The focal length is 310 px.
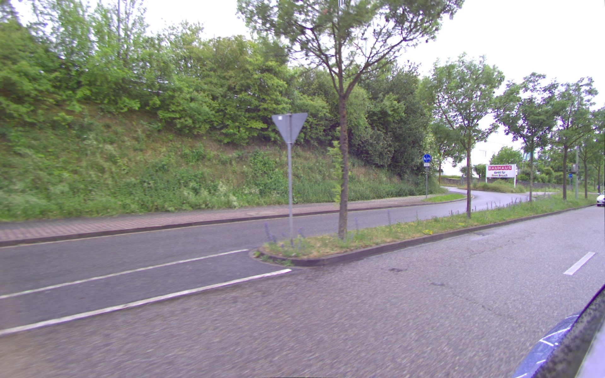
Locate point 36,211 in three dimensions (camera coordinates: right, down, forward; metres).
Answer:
(-7.70, 0.74, 9.18)

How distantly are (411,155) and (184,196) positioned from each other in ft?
64.4

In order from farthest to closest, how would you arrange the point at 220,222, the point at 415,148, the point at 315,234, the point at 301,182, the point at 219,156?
the point at 415,148 → the point at 301,182 → the point at 219,156 → the point at 220,222 → the point at 315,234

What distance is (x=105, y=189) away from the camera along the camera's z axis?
1118 centimetres

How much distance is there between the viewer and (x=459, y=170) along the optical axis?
57839mm

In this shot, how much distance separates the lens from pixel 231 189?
15093 millimetres

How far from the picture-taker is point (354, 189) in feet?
67.0

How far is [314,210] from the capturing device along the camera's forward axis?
13.3 m

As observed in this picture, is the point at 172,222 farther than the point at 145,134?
No

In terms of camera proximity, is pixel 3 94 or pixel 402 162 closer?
pixel 3 94

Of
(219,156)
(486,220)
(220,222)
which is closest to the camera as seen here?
(220,222)

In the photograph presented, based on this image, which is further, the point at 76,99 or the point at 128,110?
the point at 128,110

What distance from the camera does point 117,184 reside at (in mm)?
11762

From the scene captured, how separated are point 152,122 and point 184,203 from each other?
394 cm

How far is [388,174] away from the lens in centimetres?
2562

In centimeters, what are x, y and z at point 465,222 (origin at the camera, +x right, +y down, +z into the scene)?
(611, 129, 1143)

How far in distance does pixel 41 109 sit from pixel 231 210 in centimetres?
761

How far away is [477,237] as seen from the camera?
9.53 metres

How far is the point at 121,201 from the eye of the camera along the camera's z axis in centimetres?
1128

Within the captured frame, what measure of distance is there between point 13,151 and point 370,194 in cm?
1792

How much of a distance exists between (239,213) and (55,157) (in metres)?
6.56

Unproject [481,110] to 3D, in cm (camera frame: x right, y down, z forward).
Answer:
(699, -276, 1196)

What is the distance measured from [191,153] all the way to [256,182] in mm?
3501
